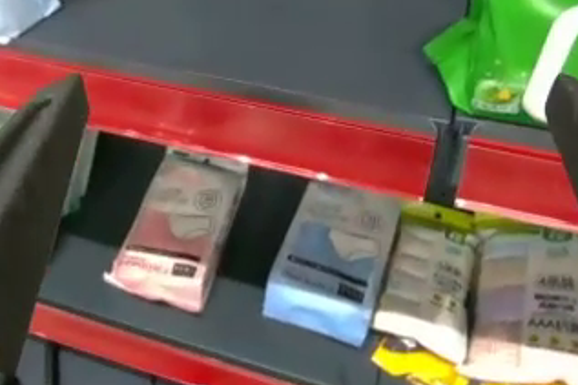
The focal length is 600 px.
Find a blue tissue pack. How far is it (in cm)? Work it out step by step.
Location: (325, 283)
Opposite edges: (284, 246), (383, 274)
Size in pixels = √((383 - 284)² + (274 - 246)²) = 103 px
Physical size ≈ 11.7 cm
Distance = focal length · physical size / size in pixels = 600 · 11.7 / 103 = 68.2 cm
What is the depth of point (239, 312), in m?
0.69
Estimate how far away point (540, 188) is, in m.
0.30
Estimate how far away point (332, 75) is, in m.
0.35
